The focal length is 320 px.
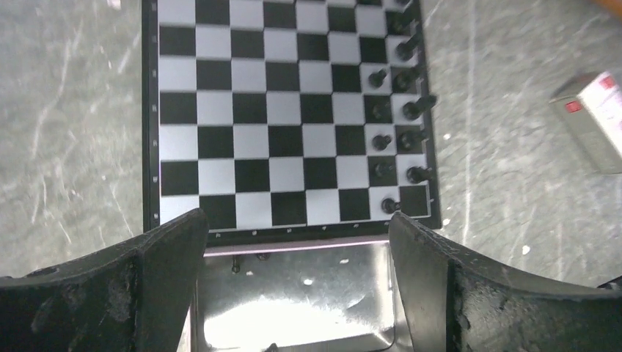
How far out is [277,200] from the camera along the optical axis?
0.293 metres

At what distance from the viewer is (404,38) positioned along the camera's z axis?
0.335 metres

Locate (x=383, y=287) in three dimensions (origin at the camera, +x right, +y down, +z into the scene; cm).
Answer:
(7.5, 11.0, 32.0)

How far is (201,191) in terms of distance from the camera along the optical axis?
11.03 inches

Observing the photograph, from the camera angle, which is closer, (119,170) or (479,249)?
(119,170)

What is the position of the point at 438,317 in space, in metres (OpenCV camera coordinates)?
(0.037, 0.040, 0.091)

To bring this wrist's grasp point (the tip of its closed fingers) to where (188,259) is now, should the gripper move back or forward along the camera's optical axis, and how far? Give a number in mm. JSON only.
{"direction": "back", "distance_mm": 24}

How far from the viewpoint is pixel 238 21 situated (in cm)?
30.1

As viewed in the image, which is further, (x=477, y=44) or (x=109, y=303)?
(x=477, y=44)

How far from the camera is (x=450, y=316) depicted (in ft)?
0.276

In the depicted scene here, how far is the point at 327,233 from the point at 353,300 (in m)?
0.074

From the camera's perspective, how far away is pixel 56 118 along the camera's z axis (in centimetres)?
27.7

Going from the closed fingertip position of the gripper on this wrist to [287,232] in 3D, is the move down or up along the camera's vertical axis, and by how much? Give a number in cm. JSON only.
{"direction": "down", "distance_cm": 3.3}

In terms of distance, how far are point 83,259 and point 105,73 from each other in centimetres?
26.6

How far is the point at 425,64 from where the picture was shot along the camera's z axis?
0.339m

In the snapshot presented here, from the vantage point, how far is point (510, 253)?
0.355m

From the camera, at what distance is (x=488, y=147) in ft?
1.191

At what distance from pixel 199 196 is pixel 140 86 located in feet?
0.387

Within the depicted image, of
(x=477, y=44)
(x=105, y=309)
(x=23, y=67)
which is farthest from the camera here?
(x=477, y=44)

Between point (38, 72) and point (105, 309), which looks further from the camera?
point (38, 72)

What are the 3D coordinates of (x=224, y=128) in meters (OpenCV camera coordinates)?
(-0.078, -0.045, 0.289)

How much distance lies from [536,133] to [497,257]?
0.522 feet

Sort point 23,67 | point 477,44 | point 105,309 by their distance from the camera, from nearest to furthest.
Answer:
1. point 105,309
2. point 23,67
3. point 477,44

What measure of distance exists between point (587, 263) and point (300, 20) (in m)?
0.432

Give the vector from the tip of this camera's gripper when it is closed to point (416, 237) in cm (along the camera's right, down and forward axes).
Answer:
(4.3, 0.3, -3.9)

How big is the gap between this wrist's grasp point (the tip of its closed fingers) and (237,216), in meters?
0.149

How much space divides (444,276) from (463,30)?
14.83 inches
